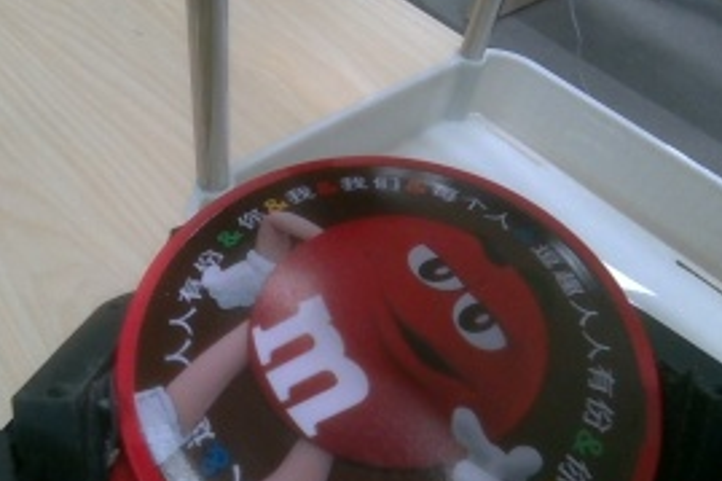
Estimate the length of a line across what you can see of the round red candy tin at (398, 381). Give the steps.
True size ≈ 6.8 cm
Opposite edges: (116, 381), (656, 381)
Apparent size = 656 − 116 = 540 px
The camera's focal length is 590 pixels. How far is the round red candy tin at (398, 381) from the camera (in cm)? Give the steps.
Distance from the camera = focal length × true size / apparent size = 590 × 6.8 / 540 = 7.4 cm
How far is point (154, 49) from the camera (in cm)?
39.4
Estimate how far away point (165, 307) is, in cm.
7.7
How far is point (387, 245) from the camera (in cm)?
8.4
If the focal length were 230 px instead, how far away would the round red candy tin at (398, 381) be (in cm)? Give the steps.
Distance from the camera = focal length × true size / apparent size = 230 × 6.8 / 540 = 2.9 cm
